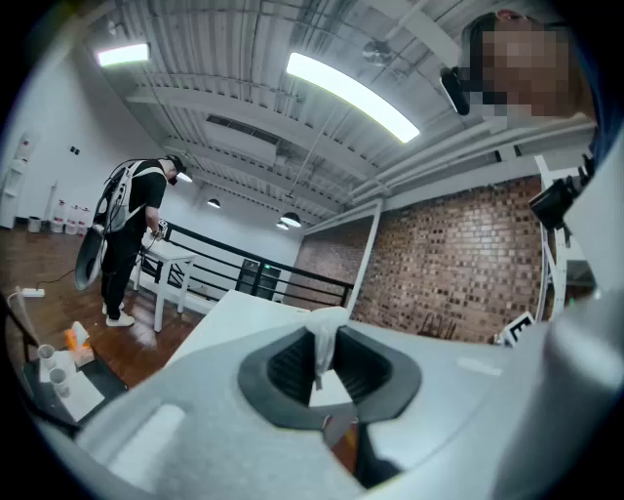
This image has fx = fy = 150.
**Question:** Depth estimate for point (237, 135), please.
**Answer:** 6.2 ft

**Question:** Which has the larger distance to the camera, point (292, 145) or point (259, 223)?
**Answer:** point (259, 223)

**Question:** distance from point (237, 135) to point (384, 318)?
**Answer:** 11.4 ft

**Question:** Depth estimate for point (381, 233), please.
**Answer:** 7.3 ft

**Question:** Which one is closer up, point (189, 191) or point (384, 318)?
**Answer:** point (384, 318)

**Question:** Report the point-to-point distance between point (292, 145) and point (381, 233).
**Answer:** 7.0 ft

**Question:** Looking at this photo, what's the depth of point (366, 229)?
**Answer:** 8.7 ft

